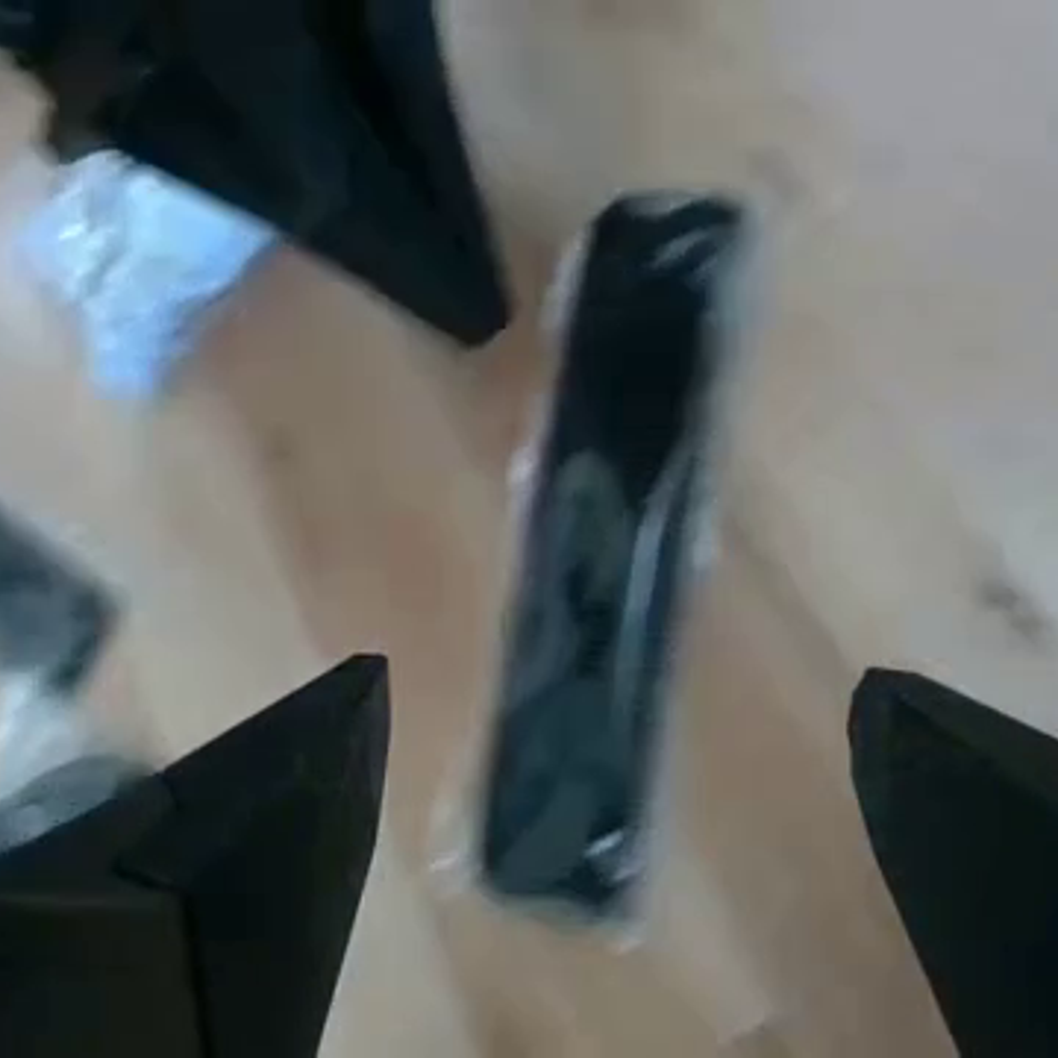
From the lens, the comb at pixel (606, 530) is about 16.4 cm away.
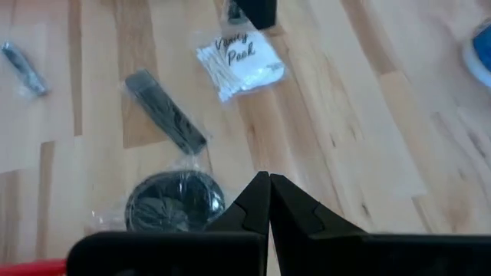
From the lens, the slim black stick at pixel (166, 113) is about 28.3 cm away.
